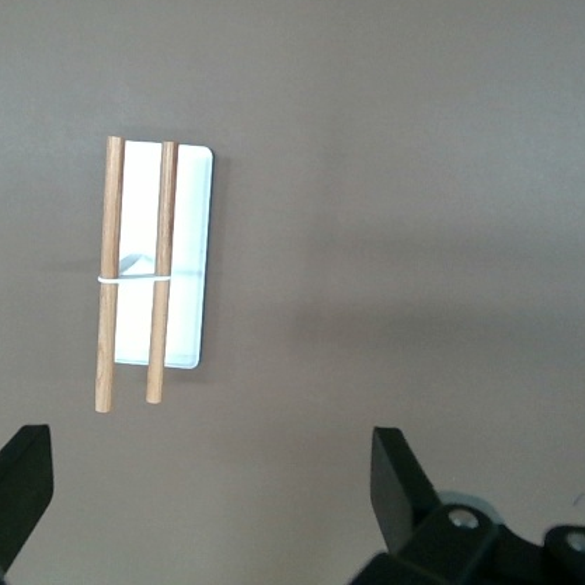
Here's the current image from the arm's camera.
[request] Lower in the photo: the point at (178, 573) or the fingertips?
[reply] the point at (178, 573)
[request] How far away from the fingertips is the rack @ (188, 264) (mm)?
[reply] 422 mm
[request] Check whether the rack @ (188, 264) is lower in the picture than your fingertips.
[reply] no
